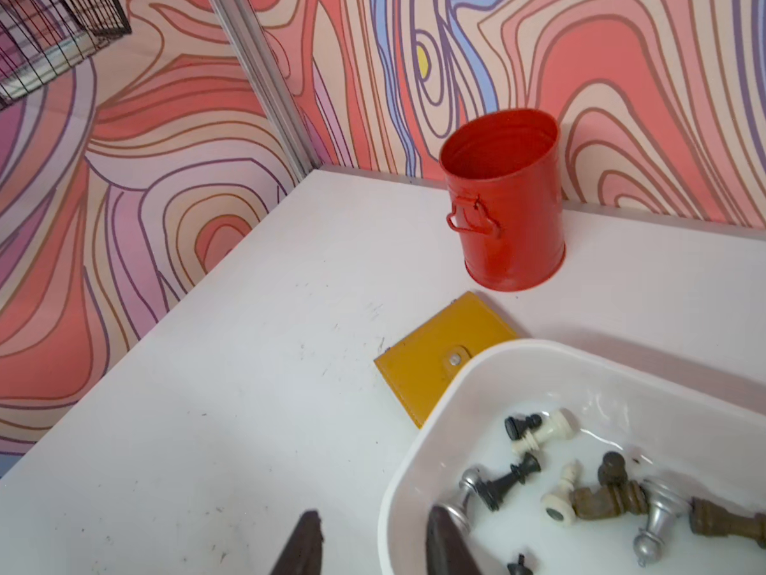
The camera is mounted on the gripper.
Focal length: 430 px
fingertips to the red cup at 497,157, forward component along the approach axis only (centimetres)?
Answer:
About 34.8 cm along the axis.
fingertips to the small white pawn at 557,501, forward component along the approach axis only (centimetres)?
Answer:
About 11.7 cm along the axis.
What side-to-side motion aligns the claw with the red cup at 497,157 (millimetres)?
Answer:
From here, 110 mm right.
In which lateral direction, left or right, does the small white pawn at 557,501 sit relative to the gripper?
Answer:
The small white pawn at 557,501? right.
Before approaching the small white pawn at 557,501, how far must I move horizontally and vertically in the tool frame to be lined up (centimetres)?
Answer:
Move the gripper 10.9 cm right and 13.8 cm down.
